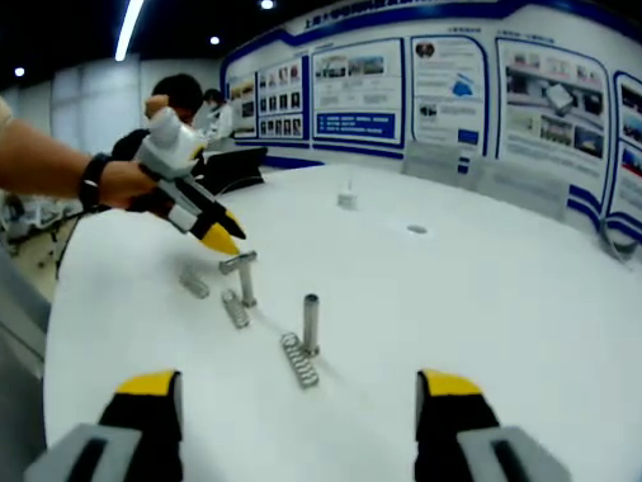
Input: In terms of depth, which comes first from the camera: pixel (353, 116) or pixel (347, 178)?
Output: Pixel (347, 178).
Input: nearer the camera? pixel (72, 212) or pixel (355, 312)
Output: Pixel (355, 312).
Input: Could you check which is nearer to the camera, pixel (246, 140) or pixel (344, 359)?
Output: Pixel (344, 359).
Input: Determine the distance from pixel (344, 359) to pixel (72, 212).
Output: 4.610 metres.
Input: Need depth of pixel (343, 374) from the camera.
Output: 0.190 metres.
